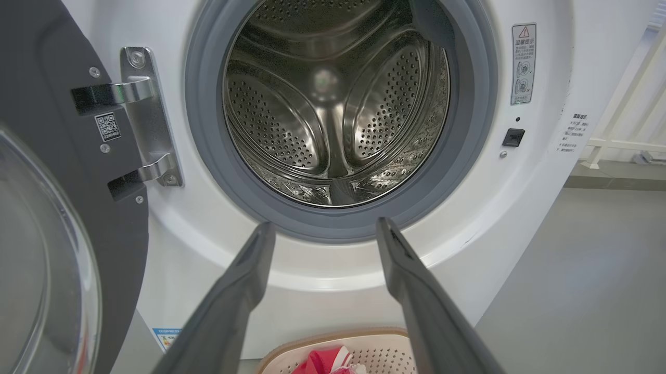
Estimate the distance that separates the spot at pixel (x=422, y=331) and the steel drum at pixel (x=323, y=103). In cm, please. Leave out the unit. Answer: 52.9
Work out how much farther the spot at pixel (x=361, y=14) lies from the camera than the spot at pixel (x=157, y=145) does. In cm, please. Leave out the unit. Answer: 20.4
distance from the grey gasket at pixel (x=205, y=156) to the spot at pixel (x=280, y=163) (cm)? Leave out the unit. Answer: 32.0
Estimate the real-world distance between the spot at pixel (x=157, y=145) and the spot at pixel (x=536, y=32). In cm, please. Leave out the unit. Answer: 38.2
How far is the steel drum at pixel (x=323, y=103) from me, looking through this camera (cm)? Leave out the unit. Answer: 54.8
